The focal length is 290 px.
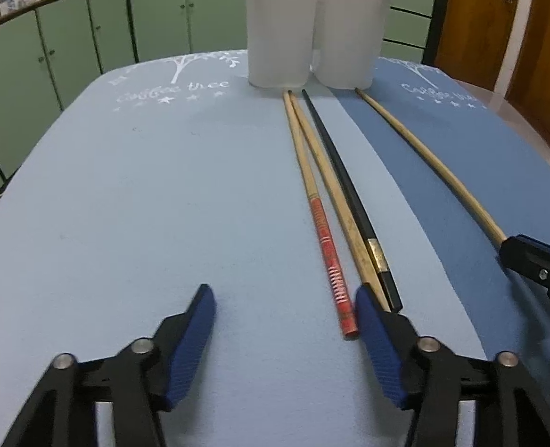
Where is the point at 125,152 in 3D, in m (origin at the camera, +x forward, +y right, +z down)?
(0.200, -0.118, -0.055)

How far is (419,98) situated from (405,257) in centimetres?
24.3

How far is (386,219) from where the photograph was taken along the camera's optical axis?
0.520 ft

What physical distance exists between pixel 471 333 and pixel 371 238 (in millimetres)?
73

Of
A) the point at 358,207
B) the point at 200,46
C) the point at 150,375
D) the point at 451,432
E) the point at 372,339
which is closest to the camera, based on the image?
the point at 451,432

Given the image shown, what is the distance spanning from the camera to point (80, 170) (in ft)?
0.61

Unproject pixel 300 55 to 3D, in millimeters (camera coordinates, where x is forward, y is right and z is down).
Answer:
(256, 25, -169)

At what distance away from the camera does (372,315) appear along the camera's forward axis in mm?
98

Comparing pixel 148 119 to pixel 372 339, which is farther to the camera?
pixel 148 119

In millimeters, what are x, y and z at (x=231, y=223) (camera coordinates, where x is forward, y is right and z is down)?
(155, -23, 0)

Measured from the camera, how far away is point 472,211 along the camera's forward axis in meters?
0.17

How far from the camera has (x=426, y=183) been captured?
182 millimetres

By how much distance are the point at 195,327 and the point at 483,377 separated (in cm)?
9.6

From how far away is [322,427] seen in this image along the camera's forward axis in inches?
3.47

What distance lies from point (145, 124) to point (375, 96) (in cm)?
23.6

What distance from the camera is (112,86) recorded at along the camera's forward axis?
0.989 feet

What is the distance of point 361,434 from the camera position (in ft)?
0.28

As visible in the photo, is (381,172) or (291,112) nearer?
(381,172)

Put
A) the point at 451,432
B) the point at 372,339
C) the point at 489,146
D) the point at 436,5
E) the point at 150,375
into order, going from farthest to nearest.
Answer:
the point at 436,5
the point at 489,146
the point at 372,339
the point at 150,375
the point at 451,432

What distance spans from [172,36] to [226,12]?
16.84 inches

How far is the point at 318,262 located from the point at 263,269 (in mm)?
27

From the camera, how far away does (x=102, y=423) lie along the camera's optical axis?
78mm

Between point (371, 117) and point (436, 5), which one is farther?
point (436, 5)
